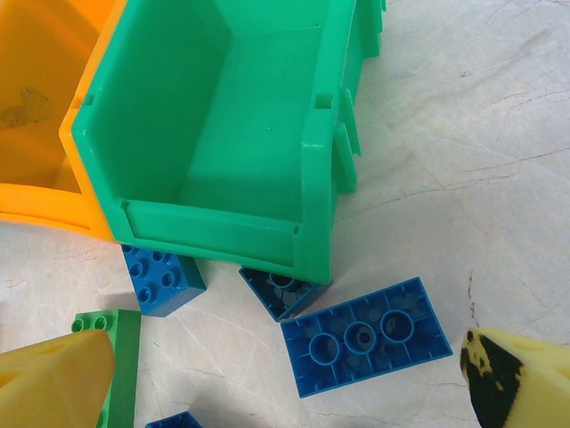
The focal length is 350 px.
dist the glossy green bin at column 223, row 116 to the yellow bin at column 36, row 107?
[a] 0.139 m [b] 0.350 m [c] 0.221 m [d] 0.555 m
[a] 0.139 m
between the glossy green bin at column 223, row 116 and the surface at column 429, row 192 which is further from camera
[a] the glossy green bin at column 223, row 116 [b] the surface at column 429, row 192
[a] the glossy green bin at column 223, row 116
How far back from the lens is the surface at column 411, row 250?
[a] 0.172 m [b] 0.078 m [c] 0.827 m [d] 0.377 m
[a] 0.172 m
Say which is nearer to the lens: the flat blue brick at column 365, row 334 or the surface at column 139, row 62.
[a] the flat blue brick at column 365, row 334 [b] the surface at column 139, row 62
[a] the flat blue brick at column 365, row 334
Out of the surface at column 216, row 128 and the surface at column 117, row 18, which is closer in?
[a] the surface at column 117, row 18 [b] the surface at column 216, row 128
[a] the surface at column 117, row 18
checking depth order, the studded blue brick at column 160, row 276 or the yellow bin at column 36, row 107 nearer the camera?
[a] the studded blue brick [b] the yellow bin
[a] the studded blue brick
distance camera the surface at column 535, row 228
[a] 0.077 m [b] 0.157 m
[b] 0.157 m
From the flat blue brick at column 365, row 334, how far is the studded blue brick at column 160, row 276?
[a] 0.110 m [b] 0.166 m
[a] 0.110 m
